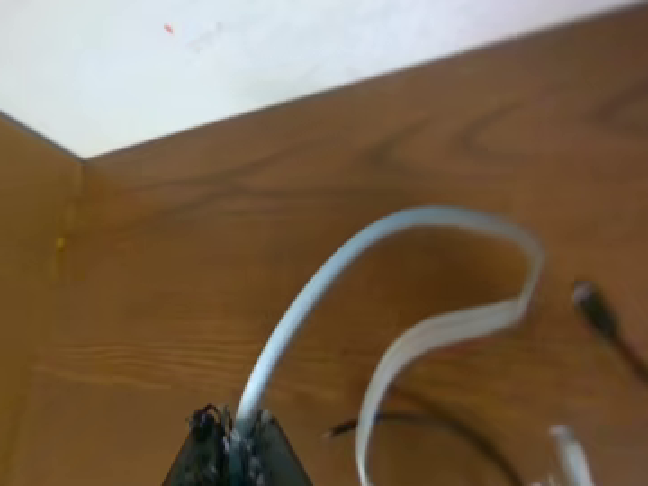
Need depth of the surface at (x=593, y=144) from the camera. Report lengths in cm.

Roughly 52.1 cm.

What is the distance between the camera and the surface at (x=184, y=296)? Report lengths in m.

I'd estimate 0.688 m.

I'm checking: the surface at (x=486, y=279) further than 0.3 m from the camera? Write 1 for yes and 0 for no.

1

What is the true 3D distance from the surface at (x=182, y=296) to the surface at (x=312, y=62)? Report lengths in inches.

approx 12.1 in

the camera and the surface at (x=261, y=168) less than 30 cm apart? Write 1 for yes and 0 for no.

0

